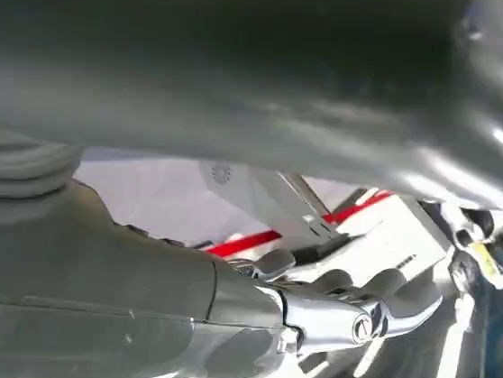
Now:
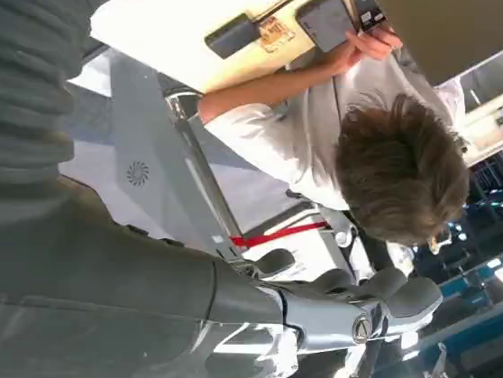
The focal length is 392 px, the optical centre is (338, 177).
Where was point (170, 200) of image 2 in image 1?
[257, 191]
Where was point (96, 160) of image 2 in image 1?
[183, 173]
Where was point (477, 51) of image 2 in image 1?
out of view
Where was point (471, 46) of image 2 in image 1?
out of view
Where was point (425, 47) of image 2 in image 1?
out of view
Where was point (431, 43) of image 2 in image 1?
out of view
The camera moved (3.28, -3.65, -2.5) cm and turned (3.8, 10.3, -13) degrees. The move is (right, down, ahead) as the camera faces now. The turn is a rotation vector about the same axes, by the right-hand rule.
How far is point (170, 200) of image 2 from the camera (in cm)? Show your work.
Same point in image 1: (257, 191)
Lens distortion: small
Corrected for the turn = (257, 191) rotated by (-3.8, -10.3, 13) degrees = (176, 190)
Parallax in y = 190 - 200 = -10 px
Pixels from centre = 190 - 177 = 13 px
Depth = (focal length * move down - pixels from centre * move ahead) / parallax = (392 * (-3.65) - 13 * (-2.5)) / (-10) = (-1430.8 - (-32.5)) / (-10) = -1398.3 / (-10) = 139.8 cm
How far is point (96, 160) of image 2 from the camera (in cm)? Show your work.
Same point in image 1: (183, 173)
Lens distortion: small
Corrected for the turn = (183, 173) rotated by (-3.8, -10.3, 13) degrees = (98, 153)
Parallax in y = 153 - 160 = -7 px, too small to triangulate
Depth by eye ~ 223.2 cm
